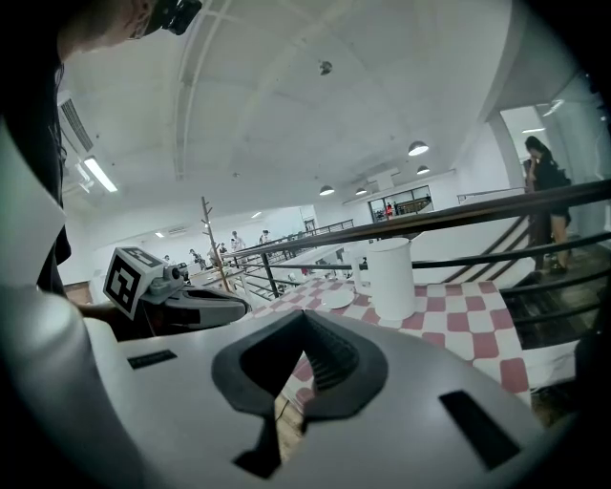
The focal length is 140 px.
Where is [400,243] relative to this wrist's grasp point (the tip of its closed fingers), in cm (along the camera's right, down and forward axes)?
(28.2, -4.8, 27.5)

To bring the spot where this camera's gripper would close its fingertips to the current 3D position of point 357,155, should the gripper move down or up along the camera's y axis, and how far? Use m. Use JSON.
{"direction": "up", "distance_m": 2.895}

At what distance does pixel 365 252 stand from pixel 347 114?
12.005ft

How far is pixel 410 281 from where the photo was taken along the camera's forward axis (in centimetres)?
37.5

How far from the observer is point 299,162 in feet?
13.67

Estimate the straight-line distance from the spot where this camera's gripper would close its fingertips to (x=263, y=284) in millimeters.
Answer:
2233

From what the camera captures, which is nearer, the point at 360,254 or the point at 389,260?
the point at 389,260

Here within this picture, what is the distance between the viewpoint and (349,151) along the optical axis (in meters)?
3.97

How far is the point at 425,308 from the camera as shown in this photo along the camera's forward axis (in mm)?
372

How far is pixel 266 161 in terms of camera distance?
3.74m

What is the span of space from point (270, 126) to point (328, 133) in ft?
4.83

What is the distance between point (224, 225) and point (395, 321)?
558.4 centimetres

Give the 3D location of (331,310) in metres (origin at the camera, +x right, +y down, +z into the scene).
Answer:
(0.100, 0.286, 0.553)

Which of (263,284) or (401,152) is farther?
(401,152)

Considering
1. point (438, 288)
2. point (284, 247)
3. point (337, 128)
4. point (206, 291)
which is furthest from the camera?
point (337, 128)

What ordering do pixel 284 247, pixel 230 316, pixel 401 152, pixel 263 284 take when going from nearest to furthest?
1. pixel 230 316
2. pixel 284 247
3. pixel 263 284
4. pixel 401 152

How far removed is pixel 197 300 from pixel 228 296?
0.04 m

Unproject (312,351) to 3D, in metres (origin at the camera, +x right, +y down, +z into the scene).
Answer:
(0.004, 0.081, 0.090)

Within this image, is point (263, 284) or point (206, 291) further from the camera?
point (263, 284)

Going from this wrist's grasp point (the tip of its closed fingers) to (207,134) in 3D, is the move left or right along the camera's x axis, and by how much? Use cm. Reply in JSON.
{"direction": "left", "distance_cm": 202.5}

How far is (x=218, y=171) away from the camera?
133.83 inches

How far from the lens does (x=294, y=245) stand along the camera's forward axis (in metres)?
1.19

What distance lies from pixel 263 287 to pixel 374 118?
4.29 metres

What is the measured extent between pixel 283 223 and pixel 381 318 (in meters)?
5.38

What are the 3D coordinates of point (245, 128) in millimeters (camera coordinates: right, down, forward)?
(-1304, -2393, 2450)

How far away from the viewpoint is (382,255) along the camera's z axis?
0.38 meters

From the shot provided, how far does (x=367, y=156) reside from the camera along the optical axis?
4266 millimetres
